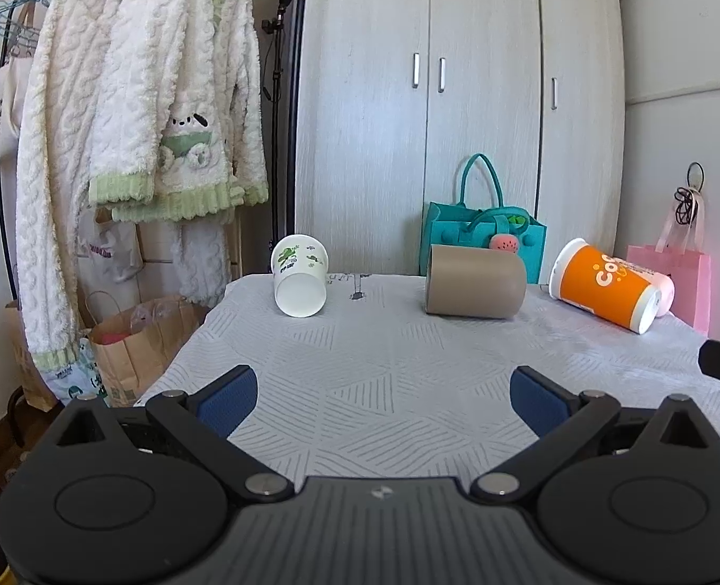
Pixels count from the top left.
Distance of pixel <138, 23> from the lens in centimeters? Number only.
46.3
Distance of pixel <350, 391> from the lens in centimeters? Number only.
28.1
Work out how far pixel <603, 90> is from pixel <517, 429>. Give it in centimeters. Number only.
124.5
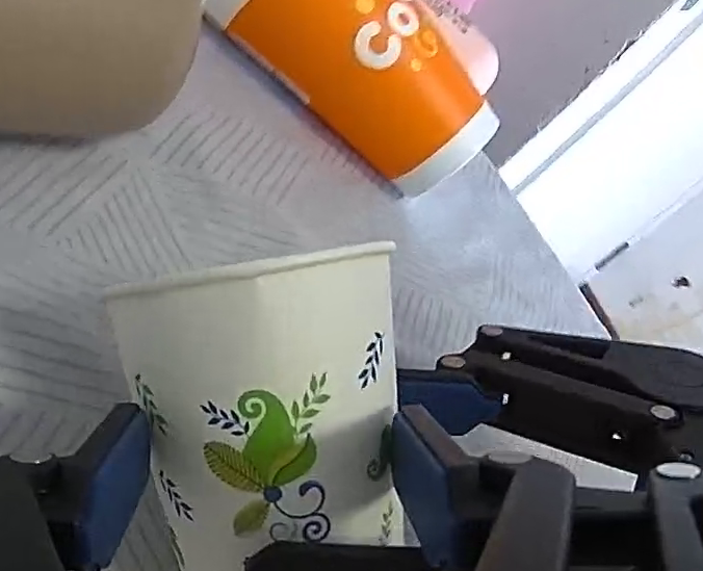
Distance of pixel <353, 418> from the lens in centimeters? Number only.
15.5
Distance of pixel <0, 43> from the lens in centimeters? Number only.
18.2
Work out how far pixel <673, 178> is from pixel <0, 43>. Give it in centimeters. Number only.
152.2
